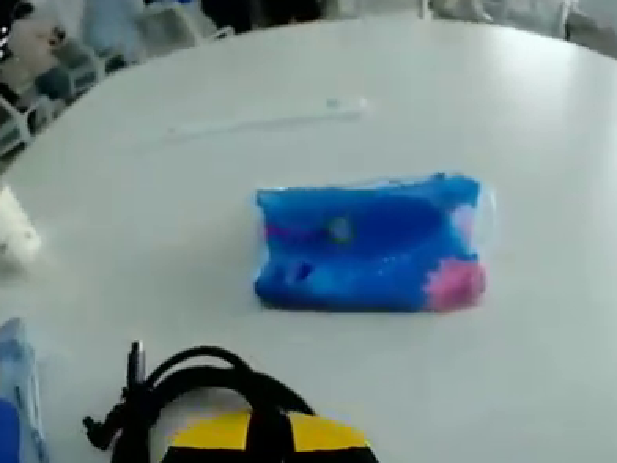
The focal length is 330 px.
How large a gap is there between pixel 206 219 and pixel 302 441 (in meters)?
0.196

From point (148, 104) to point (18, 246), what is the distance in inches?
13.42

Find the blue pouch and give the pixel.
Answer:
[370, 244]

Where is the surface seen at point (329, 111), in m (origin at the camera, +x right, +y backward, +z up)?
(0.025, -0.347, 0.131)

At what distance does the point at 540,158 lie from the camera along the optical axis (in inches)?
10.01

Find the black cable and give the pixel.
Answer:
(172,370)

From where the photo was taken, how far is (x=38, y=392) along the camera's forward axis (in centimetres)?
15.1

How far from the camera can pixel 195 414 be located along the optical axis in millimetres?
142

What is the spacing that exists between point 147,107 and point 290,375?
500 mm

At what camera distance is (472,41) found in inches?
21.53

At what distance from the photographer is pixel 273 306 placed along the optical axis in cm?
18.5

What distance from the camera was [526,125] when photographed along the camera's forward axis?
29.7 cm

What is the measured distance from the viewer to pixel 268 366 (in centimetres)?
15.9

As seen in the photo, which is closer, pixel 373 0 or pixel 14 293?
pixel 14 293

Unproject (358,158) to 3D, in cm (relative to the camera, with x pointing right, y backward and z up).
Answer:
(4.2, -27.6, 6.2)

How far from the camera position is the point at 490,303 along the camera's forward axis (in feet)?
0.544

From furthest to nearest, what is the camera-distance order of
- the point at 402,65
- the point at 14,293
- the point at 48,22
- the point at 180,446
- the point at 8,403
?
the point at 48,22
the point at 402,65
the point at 14,293
the point at 8,403
the point at 180,446

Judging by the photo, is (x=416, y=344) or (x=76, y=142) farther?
(x=76, y=142)

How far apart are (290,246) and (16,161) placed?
74.1cm

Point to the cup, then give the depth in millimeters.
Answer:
[8,229], 227 millimeters
